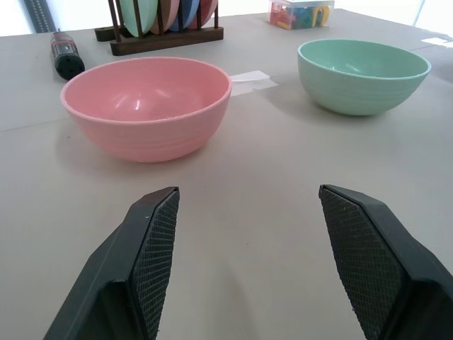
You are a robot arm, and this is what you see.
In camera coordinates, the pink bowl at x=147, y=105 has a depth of 30 cm.
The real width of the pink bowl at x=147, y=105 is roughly 12 cm.
